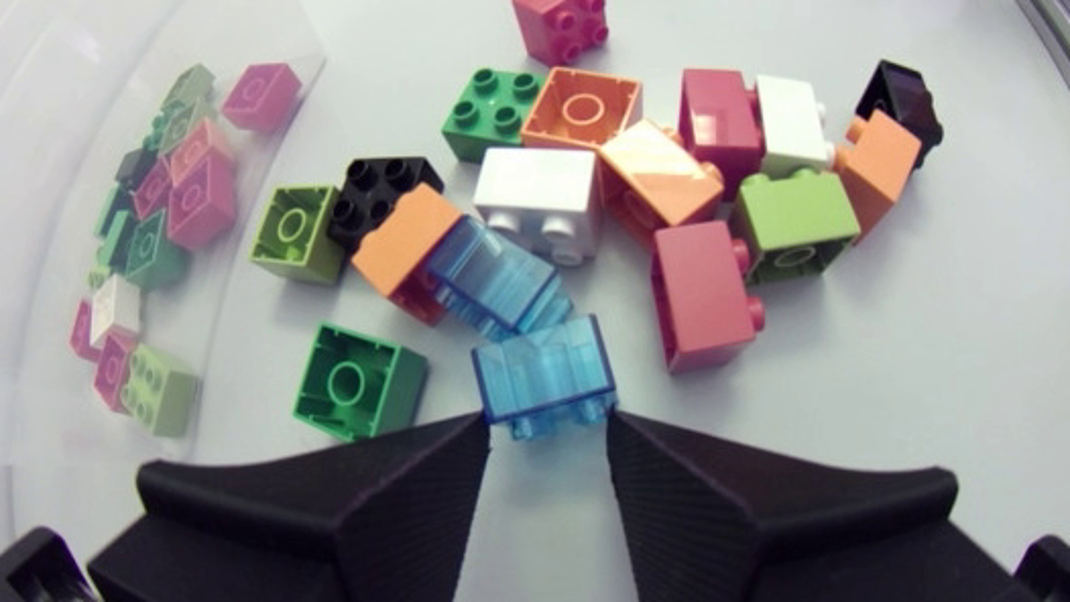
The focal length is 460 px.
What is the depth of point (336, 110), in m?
0.194
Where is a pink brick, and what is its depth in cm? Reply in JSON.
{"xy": [558, 7], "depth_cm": 14.7}
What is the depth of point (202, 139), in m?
0.142
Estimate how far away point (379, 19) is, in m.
0.214
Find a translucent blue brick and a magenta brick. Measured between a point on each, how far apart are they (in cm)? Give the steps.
Translucent blue brick: pixel (546, 377), depth: about 10.6 cm
Magenta brick: pixel (261, 100), depth: about 17.1 cm
Offset in the image plane: about 17.3 cm
Depth offset = 17.1 - 10.6 = 6.5 cm
Distance = sqrt(offset in the image plane^2 + depth offset^2) = sqrt(17.3^2 + 6.5^2) = 18.5 cm
